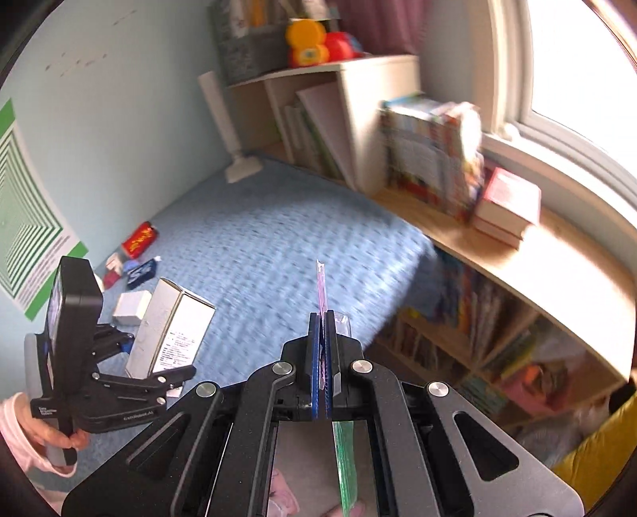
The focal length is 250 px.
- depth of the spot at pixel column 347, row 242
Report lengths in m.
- Roughly 0.410 m from the viewpoint.
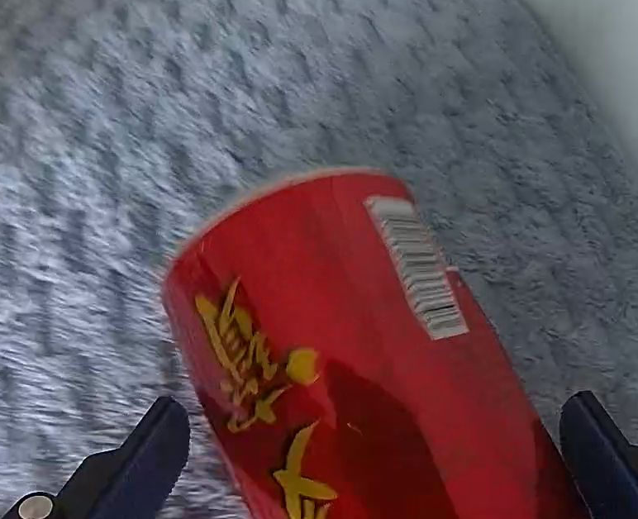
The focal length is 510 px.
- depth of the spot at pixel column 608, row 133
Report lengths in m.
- Roughly 0.207 m from the viewpoint.
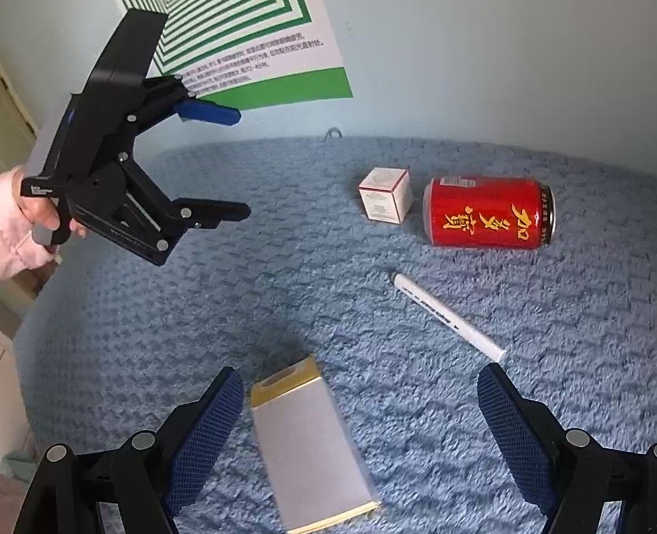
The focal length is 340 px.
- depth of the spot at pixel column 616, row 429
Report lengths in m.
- Roughly 0.148 m from the viewpoint.
